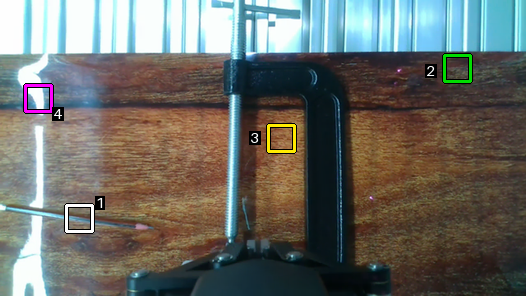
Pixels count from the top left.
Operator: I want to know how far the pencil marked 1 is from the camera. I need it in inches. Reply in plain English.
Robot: The camera sees the pencil marked 1 at a depth of 16.7 inches.
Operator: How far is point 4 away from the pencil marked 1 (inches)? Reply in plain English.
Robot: The 3D distance between point 4 and the pencil marked 1 comes to 5.7 inches.
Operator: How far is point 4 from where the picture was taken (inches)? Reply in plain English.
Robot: The scene depth at point 4 is 16.7 inches.
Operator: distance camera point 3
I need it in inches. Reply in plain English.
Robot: Point 3 sits 16.7 inches from the camera.
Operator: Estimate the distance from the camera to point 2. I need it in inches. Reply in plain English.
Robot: From the viewpoint of this photo, point 2 is 16.7 inches away.
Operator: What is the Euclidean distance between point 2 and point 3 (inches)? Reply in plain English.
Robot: The real-world distance between point 2 and point 3 is approximately 8.5 inches.
